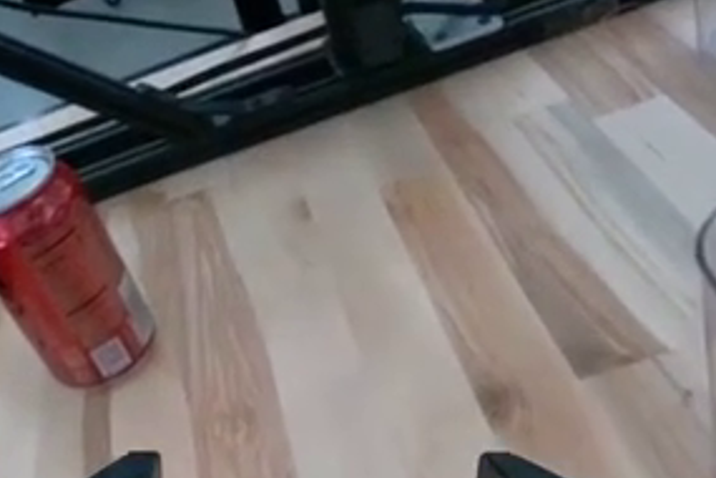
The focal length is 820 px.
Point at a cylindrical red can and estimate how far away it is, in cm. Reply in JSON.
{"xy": [36, 240], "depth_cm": 38.4}
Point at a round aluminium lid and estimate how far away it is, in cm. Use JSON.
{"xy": [8, 177], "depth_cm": 39.2}
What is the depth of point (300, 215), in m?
0.510
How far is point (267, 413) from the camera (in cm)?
40.1
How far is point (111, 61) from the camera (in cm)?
71.6
